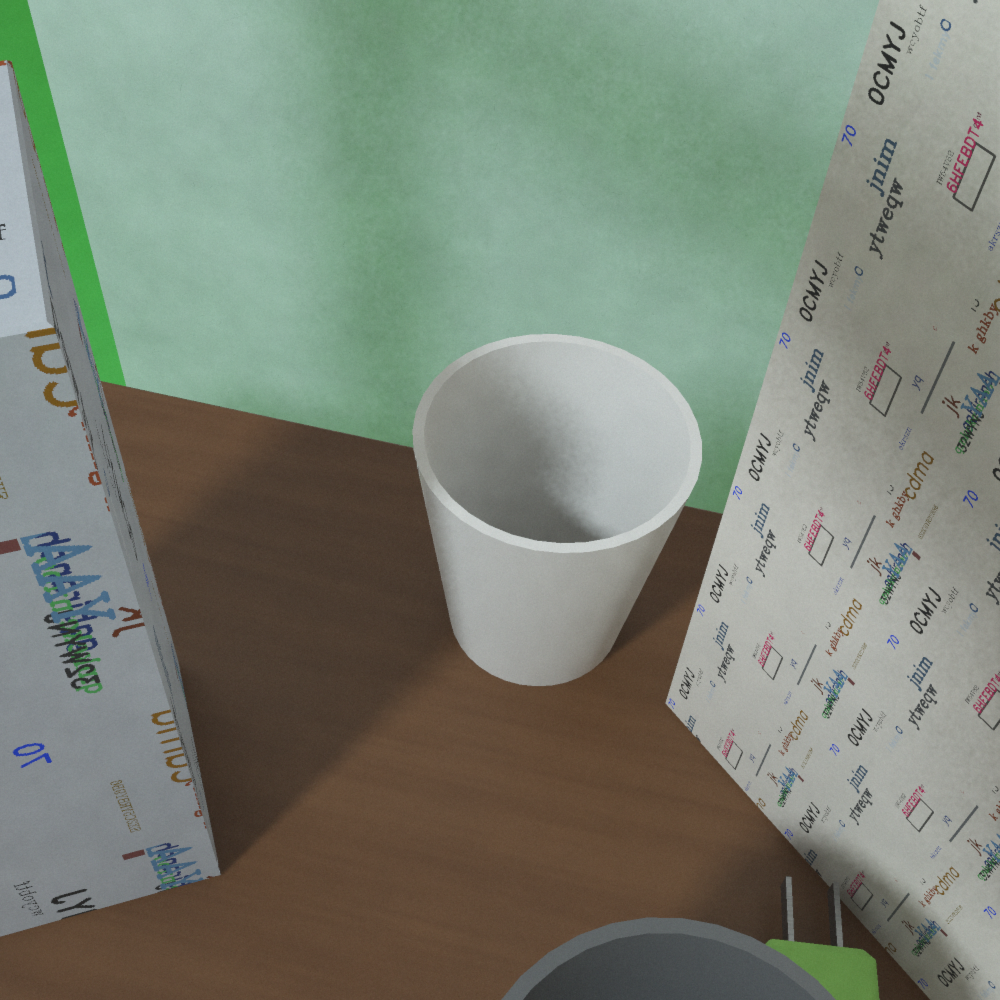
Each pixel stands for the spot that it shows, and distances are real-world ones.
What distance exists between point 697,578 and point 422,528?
0.300ft

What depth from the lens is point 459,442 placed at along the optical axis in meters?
0.370

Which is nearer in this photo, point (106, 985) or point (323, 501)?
point (106, 985)

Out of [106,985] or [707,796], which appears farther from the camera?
[707,796]

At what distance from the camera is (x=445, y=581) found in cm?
36.9

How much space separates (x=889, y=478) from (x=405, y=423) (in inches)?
28.47

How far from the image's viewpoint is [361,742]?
37.4 centimetres

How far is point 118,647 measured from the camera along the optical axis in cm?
25.3

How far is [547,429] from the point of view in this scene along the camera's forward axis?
0.384 m

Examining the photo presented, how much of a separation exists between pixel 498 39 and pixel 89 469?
0.550 m

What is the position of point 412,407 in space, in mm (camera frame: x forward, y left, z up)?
(947, 65, 68)

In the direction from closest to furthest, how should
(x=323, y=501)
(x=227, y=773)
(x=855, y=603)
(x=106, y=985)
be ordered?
(x=855, y=603), (x=106, y=985), (x=227, y=773), (x=323, y=501)

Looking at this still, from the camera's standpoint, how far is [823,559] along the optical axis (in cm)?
28.8

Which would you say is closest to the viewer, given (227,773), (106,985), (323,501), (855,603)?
(855,603)

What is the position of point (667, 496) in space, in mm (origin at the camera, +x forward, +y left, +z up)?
(355, -46, 1)

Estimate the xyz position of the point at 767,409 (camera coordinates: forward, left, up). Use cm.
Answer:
(28.0, -5.8, 2.0)

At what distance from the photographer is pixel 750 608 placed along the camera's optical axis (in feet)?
1.059

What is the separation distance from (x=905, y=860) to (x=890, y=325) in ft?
0.479

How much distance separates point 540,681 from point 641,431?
8.2cm

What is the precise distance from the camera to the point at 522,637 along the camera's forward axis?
0.360m

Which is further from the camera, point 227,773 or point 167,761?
point 227,773

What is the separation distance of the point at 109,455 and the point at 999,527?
0.174 meters

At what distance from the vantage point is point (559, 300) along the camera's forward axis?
83.4cm
